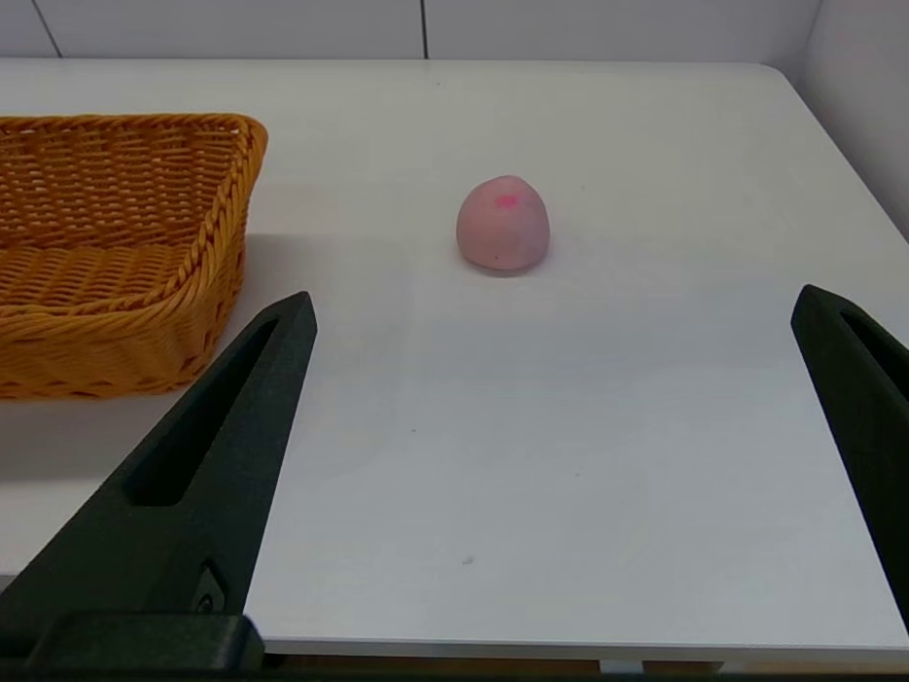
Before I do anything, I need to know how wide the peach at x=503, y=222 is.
about 5.8 centimeters
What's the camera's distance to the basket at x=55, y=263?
about 39.7 centimeters
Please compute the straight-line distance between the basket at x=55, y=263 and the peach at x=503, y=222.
about 28.6 centimeters
